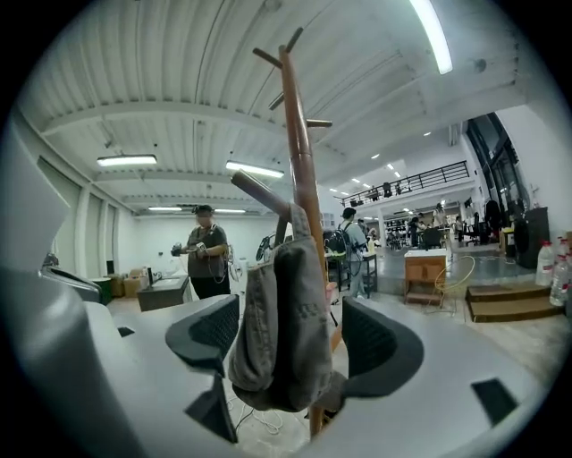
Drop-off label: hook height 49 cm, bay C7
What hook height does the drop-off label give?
49 cm

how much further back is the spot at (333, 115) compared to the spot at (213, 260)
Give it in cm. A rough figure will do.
~29 cm

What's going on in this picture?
A grey fabric bag hangs on a wooden coat stand between two dark gripper fingers, with people standing in a bright, white workshop-like room behind it.

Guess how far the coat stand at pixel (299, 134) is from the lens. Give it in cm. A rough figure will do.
~16 cm

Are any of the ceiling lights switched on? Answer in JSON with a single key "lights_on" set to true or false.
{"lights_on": true}

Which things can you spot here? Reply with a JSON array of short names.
["wooden coat stand", "grey fabric bag", "gripper fingers", "people", "ceiling lights", "backpack", "wooden steps", "bottles", "railing", "yellow cable"]

